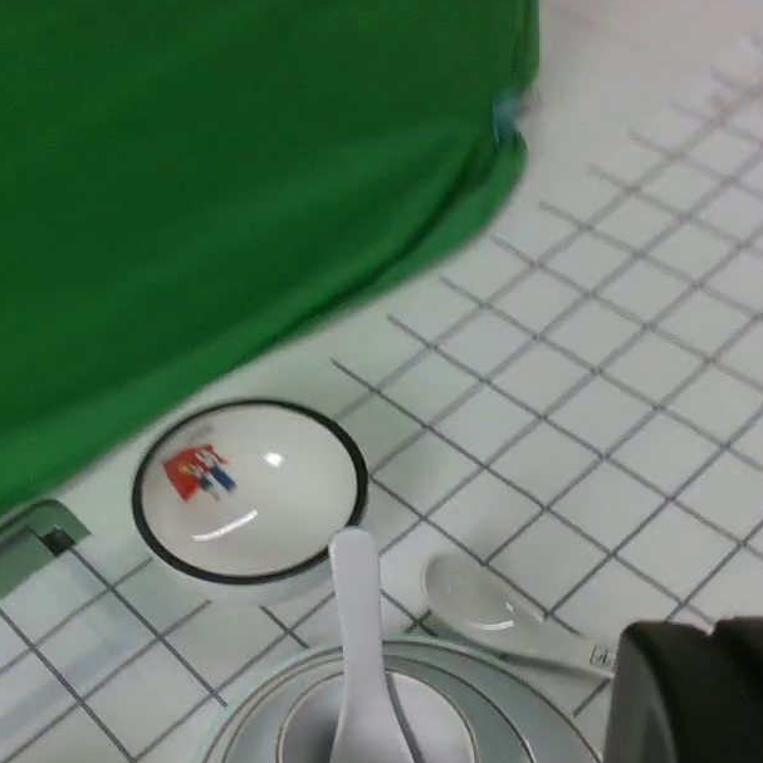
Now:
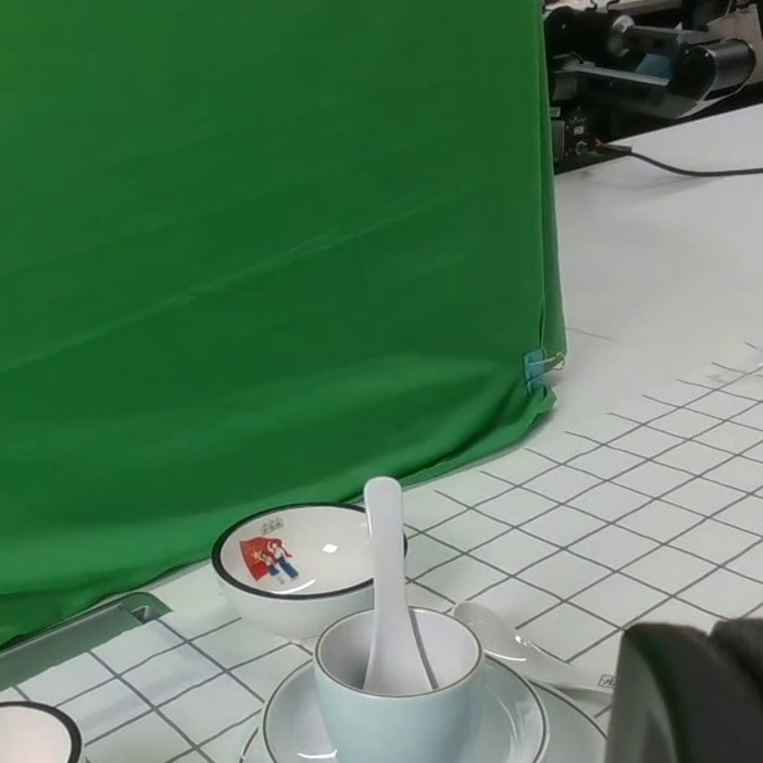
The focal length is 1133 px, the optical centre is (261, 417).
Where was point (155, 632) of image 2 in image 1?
[71, 573]
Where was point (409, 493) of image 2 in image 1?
[355, 324]
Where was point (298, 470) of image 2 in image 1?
[225, 316]
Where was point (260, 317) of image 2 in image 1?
[168, 151]
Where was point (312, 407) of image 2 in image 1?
[239, 244]
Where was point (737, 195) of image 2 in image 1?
out of view
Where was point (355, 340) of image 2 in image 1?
[291, 148]
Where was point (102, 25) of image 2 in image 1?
out of view
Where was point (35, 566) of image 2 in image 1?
out of view
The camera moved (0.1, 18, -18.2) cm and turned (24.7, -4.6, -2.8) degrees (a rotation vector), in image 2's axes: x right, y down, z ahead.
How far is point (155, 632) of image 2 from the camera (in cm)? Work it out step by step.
Match in image 1: (71, 573)
Lens distortion: small
Without the rotation = (71, 573) rotated by (-24.7, 4.6, 2.8) degrees = (119, 1125)
Disparity in y = 1125 - 632 = 493 px
Pixels from centre = 1125 - 417 = 708 px
Depth = (focal length * move down - pixels from centre * move ahead) / disparity = (1133 * 18 - 708 * (-18.2)) / 493 = (20394 - (-12885.6)) / 493 = 33279.6 / 493 = 67.5 cm
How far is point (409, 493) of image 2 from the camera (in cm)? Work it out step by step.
Match in image 1: (355, 324)
Lens distortion: small
Without the rotation = (355, 324) rotated by (-24.7, 4.6, 2.8) degrees = (450, 839)
Disparity in y = 839 - 493 = 346 px
Pixels from centre = 839 - 417 = 422 px
Depth = (focal length * move down - pixels from centre * move ahead) / disparity = (1133 * 18 - 422 * (-18.2)) / 346 = (20394 - (-7680.4)) / 346 = 28074.4 / 346 = 81.1 cm
